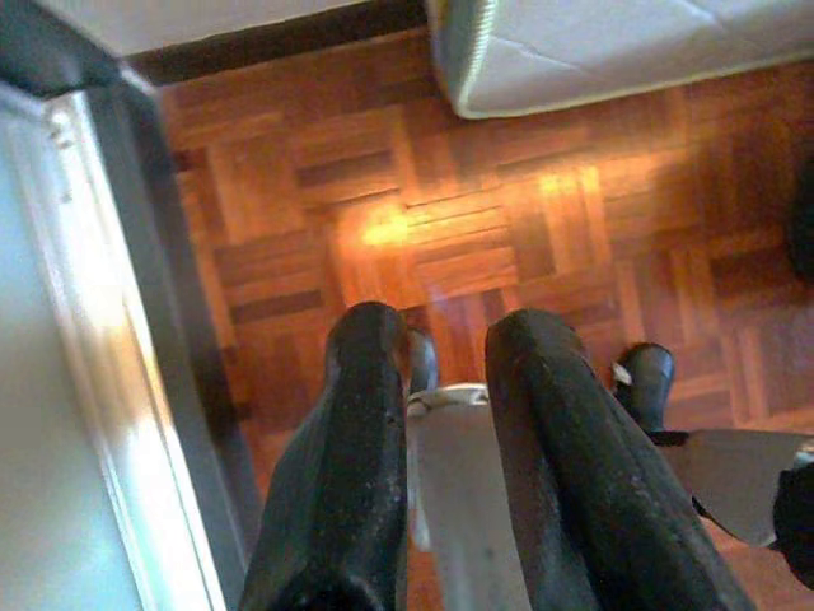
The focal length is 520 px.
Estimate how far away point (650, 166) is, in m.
0.663
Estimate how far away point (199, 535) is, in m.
0.606
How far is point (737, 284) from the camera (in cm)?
67.8
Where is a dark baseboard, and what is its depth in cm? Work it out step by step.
Location: (267, 38)
Edge pixels: (274, 24), (282, 58)
Apparent size = √((282 - 274)² + (58 - 24)²) = 35 px
Real size ≈ 4.2 cm
Depth = focal length · real size / apparent size = 520 · 4.2 / 35 = 62.4 cm
